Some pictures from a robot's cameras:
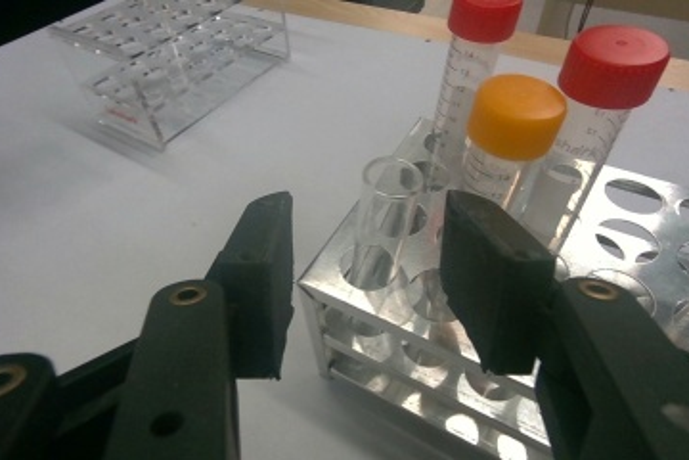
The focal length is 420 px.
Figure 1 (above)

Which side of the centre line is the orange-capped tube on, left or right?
right
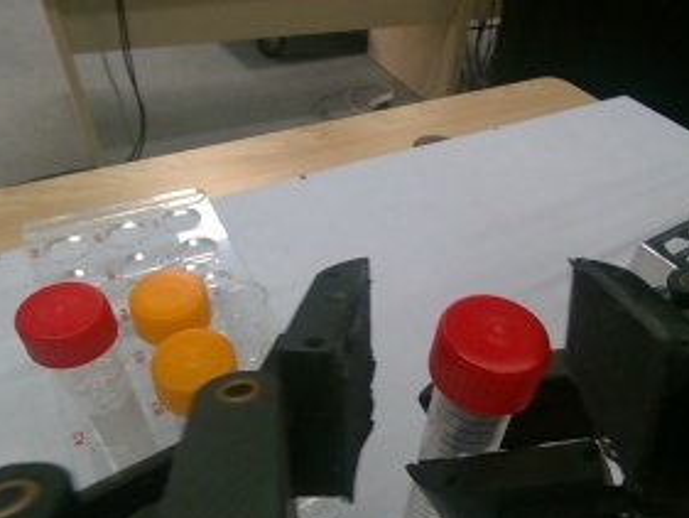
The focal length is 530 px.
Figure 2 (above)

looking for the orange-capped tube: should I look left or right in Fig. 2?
left
